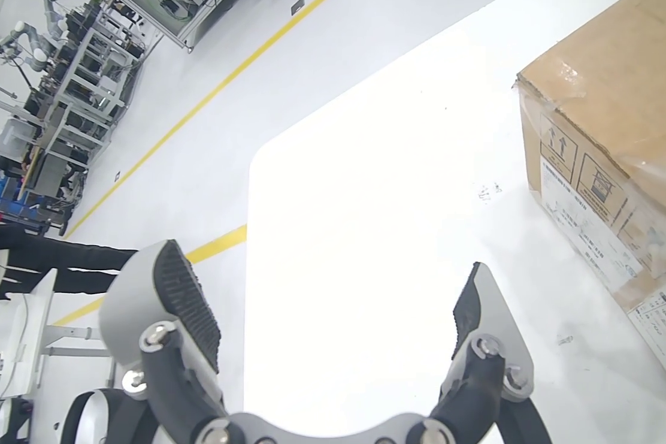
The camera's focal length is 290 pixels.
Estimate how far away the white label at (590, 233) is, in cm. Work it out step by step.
Actual size ≈ 10.2 cm
Edges: (541, 171), (628, 281)
Apparent size = √((628 − 541)² + (281 − 171)²) = 140 px
Distance = focal length × actual size / apparent size = 290 × 10.2 / 140 = 21.1 cm
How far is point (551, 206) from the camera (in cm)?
25.3
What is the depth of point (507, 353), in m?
0.09
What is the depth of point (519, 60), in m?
0.34
